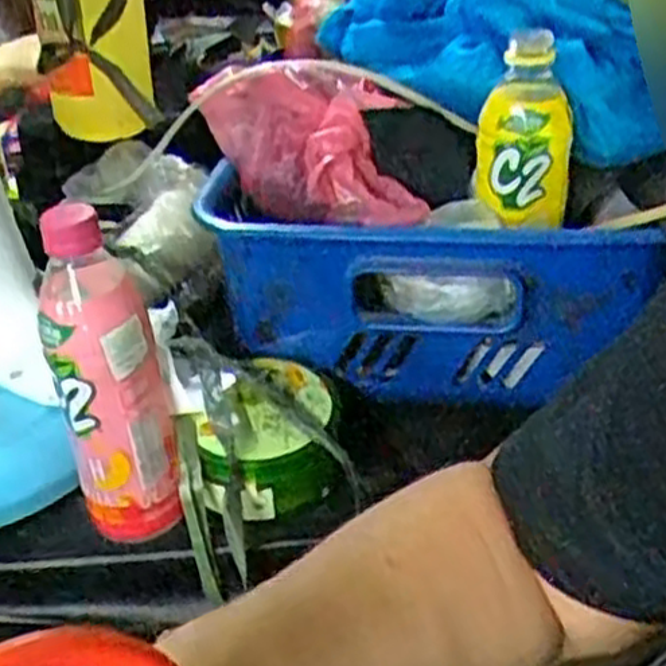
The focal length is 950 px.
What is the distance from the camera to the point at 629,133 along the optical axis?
24.13 inches

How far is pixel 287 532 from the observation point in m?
0.580

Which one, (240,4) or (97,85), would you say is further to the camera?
(240,4)

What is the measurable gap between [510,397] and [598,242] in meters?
0.126

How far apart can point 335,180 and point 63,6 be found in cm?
29.9

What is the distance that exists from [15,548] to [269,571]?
160 mm

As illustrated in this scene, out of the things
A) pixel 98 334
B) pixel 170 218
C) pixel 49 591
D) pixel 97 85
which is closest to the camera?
pixel 98 334

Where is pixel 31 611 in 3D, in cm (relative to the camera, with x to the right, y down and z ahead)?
(-18.4, 17.0, 57.0)

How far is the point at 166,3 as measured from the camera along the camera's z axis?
1.414 m

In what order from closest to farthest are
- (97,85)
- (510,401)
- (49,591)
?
(49,591)
(510,401)
(97,85)

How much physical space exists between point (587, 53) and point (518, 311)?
180 mm

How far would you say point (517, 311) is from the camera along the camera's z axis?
0.586 metres

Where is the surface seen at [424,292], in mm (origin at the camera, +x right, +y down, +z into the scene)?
(56, -25, 581)

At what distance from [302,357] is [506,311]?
0.139m

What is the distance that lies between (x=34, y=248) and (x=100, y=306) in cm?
32.6

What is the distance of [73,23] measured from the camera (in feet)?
2.453

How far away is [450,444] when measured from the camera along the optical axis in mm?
632

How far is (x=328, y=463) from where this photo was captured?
1.902 ft

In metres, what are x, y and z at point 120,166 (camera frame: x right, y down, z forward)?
(-0.177, -0.139, 0.786)

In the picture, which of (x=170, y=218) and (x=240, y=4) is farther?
(x=240, y=4)

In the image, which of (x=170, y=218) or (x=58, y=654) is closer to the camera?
(x=58, y=654)

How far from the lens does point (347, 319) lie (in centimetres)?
61.2

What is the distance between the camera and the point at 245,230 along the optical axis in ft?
1.920
